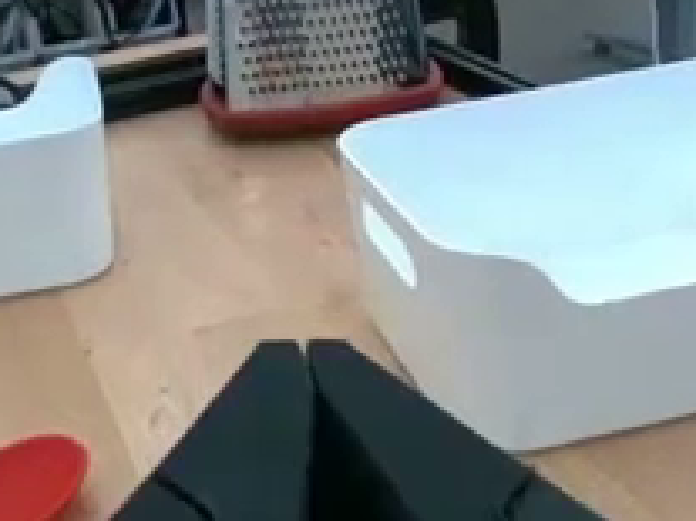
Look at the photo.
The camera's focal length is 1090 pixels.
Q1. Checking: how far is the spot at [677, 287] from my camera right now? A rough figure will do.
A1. 14 in

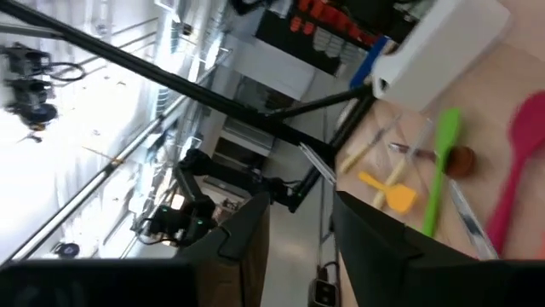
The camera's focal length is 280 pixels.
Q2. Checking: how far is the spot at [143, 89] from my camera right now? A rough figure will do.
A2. 157 in

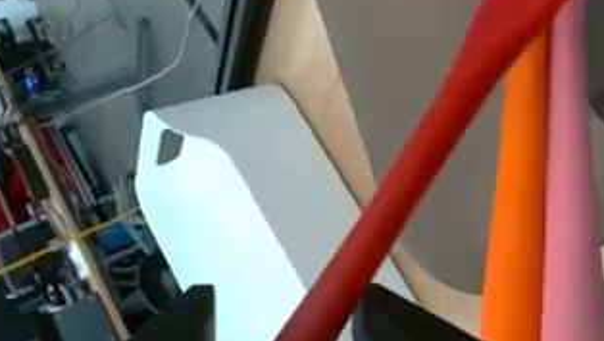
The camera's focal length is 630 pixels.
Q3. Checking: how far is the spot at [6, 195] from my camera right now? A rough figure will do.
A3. 154 in

